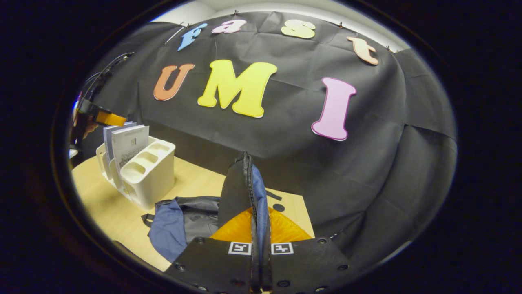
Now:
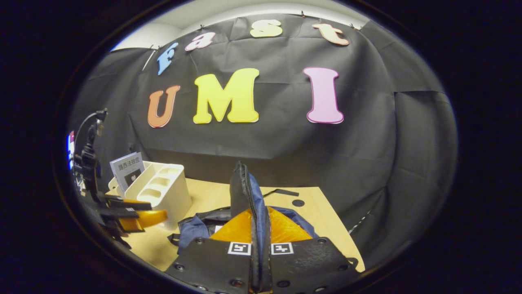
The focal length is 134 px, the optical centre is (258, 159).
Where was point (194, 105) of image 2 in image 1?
[203, 86]
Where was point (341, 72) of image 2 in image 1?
[359, 91]
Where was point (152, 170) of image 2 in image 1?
[144, 144]
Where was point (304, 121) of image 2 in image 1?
[307, 130]
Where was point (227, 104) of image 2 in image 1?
[235, 93]
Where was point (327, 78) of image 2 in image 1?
[344, 93]
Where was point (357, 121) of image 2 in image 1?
[359, 143]
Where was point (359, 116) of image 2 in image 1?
[362, 139]
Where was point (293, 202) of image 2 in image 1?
[274, 206]
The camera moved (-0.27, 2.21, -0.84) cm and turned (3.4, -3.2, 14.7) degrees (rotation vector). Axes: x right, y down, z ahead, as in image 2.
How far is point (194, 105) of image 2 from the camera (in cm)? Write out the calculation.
Same point in image 1: (203, 86)
Lens distortion: too large to triangulate
Estimated depth ~ 59.1 cm
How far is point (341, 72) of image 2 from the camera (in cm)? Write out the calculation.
Same point in image 1: (359, 91)
Lens distortion: too large to triangulate
Estimated depth ~ 40.4 cm
